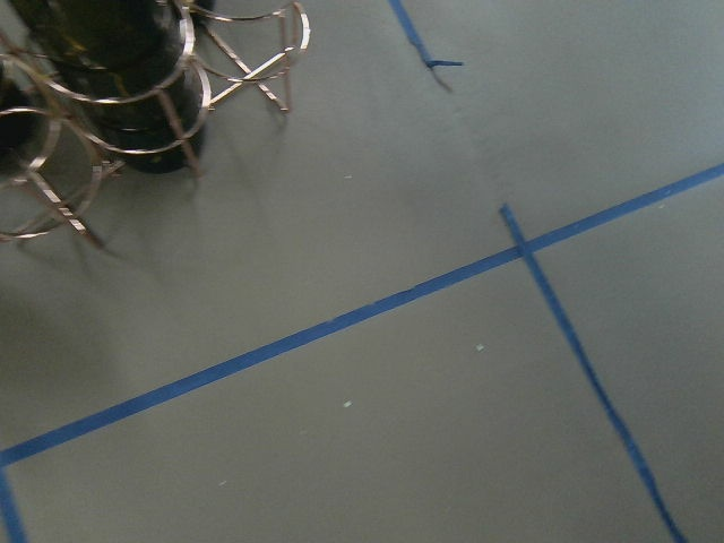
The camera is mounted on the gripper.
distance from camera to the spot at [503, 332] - 16 inches
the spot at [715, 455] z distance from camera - 16 inches
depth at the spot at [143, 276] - 15 inches
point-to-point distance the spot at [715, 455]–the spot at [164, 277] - 17 inches
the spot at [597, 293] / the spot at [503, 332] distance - 3 inches
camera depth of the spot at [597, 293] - 17 inches
